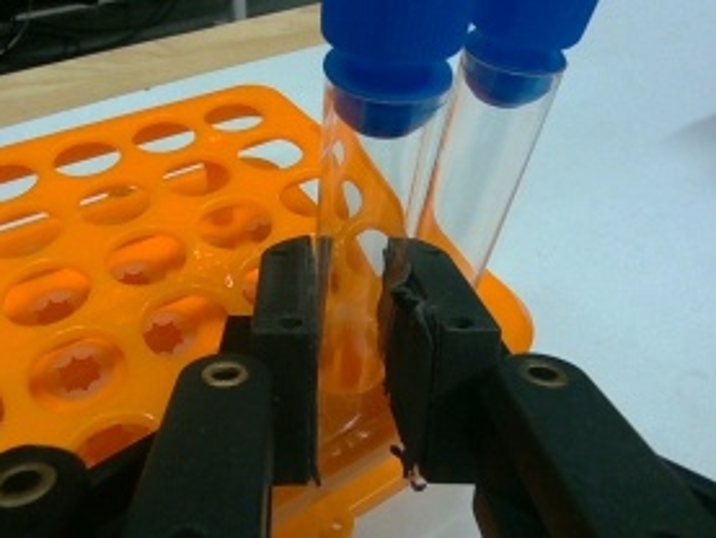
<question>From this vantage point, how far off is the point at x=326, y=288? Use m. Leave out the unit.</question>
<answer>0.081</answer>
<question>For this image, determine the depth of the point at x=112, y=497. Use m. Leave out the unit.</question>
<answer>0.064</answer>
<question>I want to know how far the point at x=213, y=192 is from the camera. Use m. Leave out the unit.</question>
<answer>0.148</answer>
<question>How far off is the point at x=368, y=334 from whoever took this picture? Use m. Leave out the unit.</question>
<answer>0.087</answer>
<question>Okay, the point at x=595, y=355 versus the point at x=691, y=252: which one's closer to the camera?</question>
<answer>point at x=595, y=355</answer>
<question>What distance separates the point at x=112, y=497 from the point at x=213, y=192? Use m. Leave out the unit.</question>
<answer>0.097</answer>
